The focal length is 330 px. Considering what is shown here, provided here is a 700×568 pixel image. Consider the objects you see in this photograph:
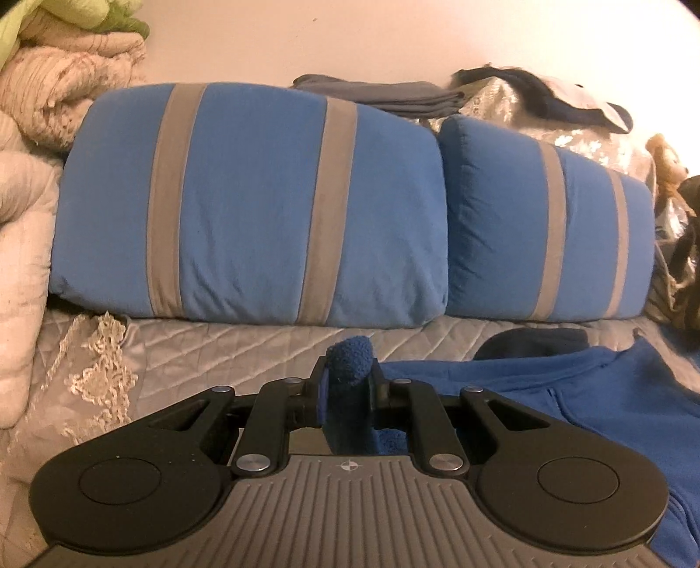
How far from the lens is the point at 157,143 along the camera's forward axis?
319 mm

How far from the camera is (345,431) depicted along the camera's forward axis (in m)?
0.124

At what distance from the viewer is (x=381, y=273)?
1.386 feet

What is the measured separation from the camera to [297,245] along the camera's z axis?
0.388 meters

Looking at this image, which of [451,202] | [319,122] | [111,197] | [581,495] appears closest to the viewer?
[581,495]

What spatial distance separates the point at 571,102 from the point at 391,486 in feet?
2.355

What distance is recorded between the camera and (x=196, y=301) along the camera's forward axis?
38.1cm

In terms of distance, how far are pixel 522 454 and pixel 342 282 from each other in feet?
1.195

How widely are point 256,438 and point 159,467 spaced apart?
24 millimetres

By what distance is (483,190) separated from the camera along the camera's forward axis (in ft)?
1.450

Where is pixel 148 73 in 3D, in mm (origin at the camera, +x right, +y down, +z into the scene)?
(-488, -538, 543)

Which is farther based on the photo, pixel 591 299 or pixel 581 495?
pixel 591 299

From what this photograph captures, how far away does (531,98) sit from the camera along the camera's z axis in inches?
19.14

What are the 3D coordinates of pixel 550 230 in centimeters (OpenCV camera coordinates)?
(33.4, -10.4, 45.7)

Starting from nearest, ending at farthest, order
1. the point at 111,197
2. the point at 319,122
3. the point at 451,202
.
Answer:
1. the point at 111,197
2. the point at 319,122
3. the point at 451,202

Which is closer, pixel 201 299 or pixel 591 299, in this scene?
pixel 201 299

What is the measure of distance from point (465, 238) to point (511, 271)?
0.095 meters

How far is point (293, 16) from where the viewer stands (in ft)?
1.778

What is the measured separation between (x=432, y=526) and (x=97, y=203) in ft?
1.442

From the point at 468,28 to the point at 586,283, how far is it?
2.160 ft

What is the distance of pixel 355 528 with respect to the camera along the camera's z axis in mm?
43

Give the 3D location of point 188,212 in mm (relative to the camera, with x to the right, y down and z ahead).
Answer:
(-188, -95, 343)

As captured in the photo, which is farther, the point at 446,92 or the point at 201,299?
the point at 446,92
